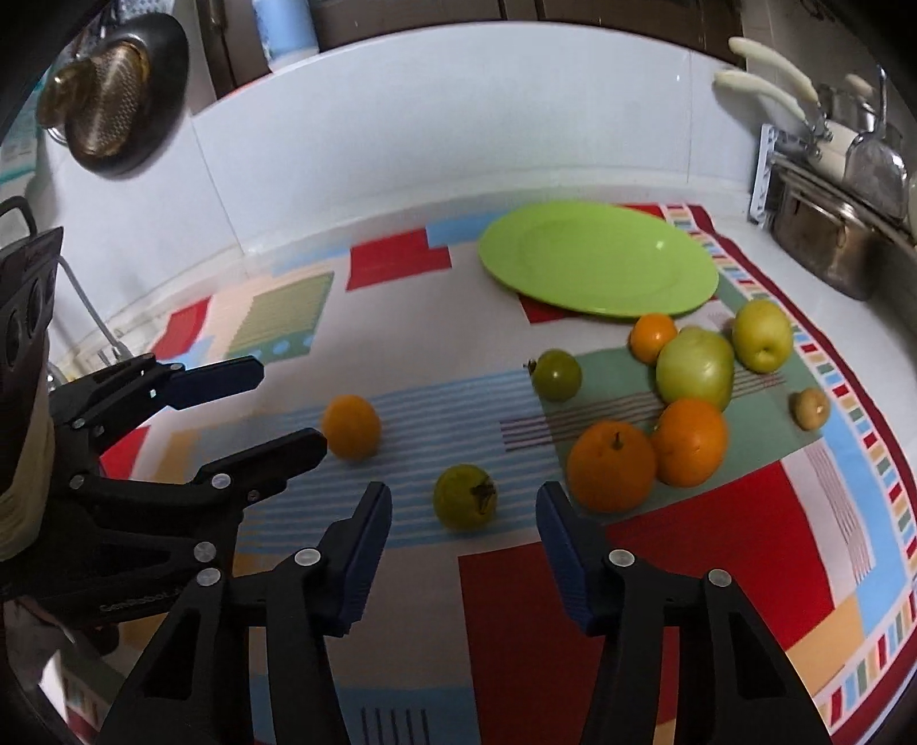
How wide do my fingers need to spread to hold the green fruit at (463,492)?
2.7 centimetres
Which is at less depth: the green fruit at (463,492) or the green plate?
The green fruit
